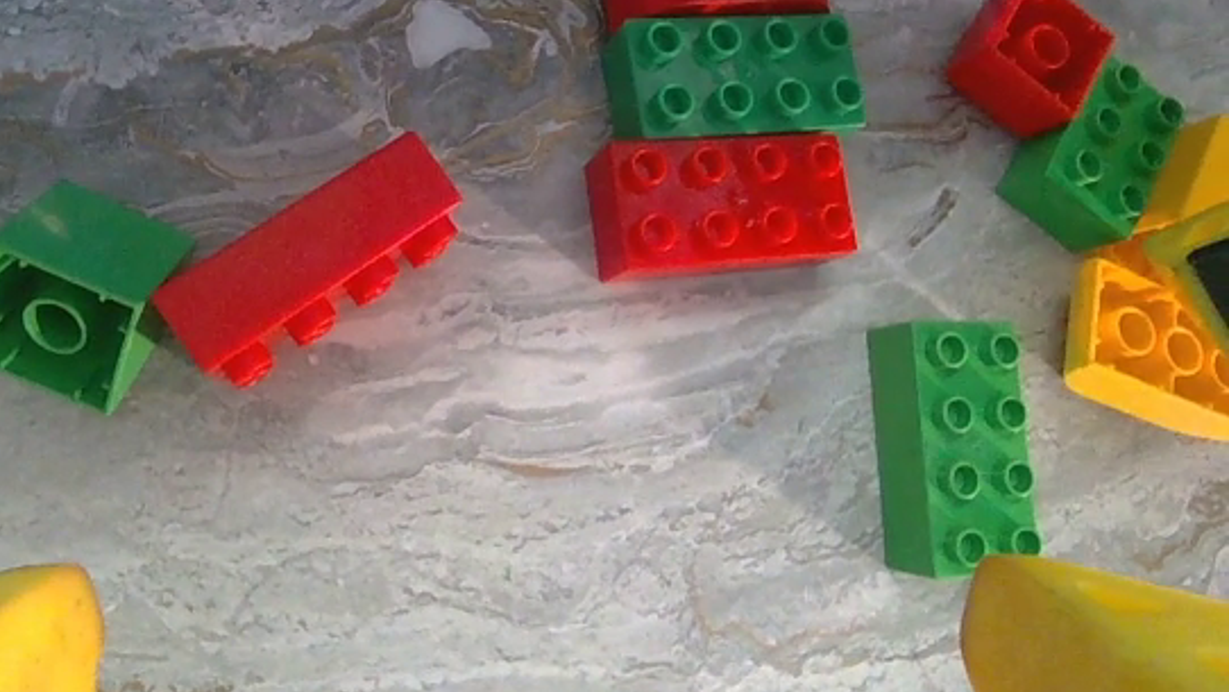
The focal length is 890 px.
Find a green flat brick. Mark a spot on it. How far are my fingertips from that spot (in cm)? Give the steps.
Where the fingertips would meet: pixel (527, 613), depth ≈ 9.3 cm
Green flat brick: pixel (955, 443), depth ≈ 22.2 cm
Ahead = object depth − fingertip depth = 22.2 − 9.3 = 12.9 cm
Right of the fingertips ≈ 11.0 cm
Down from the fingertips ≈ 0.7 cm
Total distance = √(ahead² + right² + down²) = √(12.9² + 11.0² + 0.7²) = 17.0 cm
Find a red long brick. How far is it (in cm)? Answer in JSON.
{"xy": [311, 262], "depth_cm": 18.0}
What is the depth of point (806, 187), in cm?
22.4
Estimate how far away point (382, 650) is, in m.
0.200
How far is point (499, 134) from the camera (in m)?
0.229
